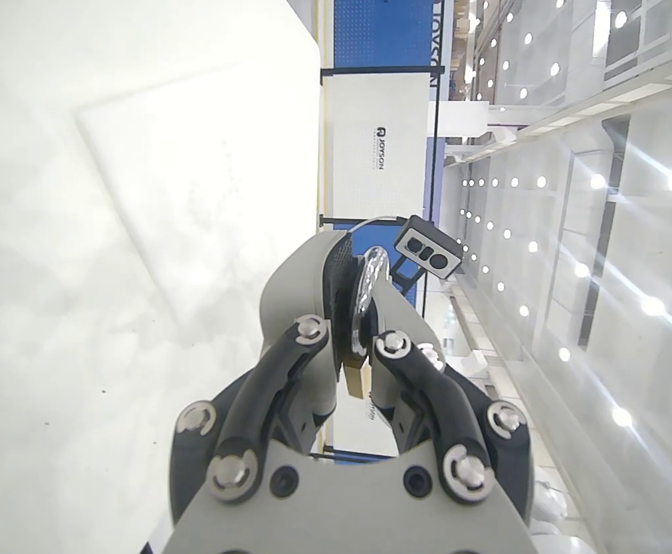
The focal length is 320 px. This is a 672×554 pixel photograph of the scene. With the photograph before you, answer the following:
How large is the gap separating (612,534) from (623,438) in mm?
1308

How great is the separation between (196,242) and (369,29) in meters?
3.271

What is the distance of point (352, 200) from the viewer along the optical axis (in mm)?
3247

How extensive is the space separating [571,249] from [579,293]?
63.1cm

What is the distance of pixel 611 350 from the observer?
11.677 ft

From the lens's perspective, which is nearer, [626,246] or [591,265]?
[626,246]

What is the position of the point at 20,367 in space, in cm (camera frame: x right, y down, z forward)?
(-18.1, 5.2, 18.4)

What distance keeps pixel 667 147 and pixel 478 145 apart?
12.188ft

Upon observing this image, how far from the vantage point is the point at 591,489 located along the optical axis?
389.3cm

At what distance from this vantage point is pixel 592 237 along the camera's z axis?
3.857 metres

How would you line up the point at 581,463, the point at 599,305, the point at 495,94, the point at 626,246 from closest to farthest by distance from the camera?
1. the point at 626,246
2. the point at 599,305
3. the point at 581,463
4. the point at 495,94

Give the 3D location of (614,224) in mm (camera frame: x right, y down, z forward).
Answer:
(3321, -621, 3430)

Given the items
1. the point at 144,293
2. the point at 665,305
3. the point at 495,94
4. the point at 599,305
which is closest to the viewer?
the point at 144,293

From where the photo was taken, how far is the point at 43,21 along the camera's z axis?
16.2cm

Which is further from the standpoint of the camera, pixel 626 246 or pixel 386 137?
pixel 626 246

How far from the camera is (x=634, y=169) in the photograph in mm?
3086

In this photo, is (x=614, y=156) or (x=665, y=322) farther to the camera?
(x=614, y=156)

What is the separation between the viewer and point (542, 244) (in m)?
4.868

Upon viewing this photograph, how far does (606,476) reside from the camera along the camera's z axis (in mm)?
3645

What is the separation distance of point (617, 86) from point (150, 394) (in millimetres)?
4635

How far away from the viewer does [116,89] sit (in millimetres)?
217

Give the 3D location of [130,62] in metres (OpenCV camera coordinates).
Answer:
(-0.150, -0.156, 0.224)

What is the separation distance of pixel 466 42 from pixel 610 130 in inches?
130.34
